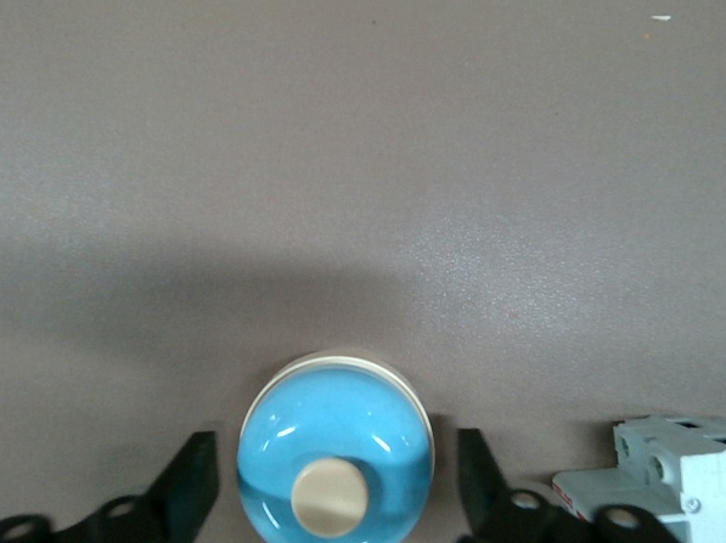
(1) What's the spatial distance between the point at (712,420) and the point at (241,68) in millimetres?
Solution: about 205 millimetres
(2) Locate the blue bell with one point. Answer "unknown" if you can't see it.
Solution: (336,436)
